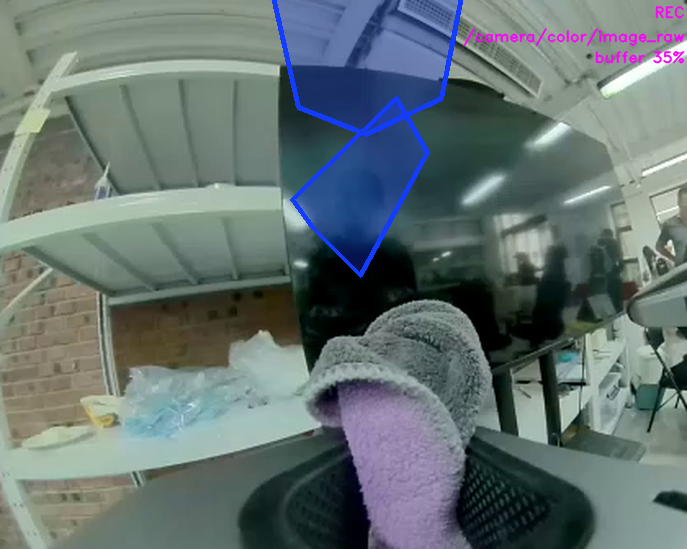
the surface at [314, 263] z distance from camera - 397 mm
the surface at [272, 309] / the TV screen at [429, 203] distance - 788 mm
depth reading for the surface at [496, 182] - 475 mm
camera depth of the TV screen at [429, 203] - 441 mm
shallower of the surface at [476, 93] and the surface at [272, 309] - the surface at [476, 93]
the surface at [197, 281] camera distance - 883 mm
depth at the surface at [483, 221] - 452 mm
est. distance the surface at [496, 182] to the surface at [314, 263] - 431 mm
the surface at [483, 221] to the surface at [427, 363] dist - 469 mm
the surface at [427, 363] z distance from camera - 83 mm
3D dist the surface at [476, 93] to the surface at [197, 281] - 1040 mm
